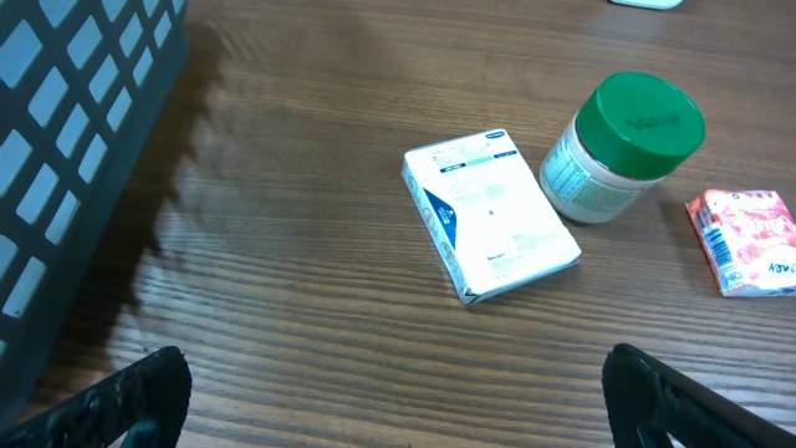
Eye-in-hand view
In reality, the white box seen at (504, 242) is 8 cm wide.
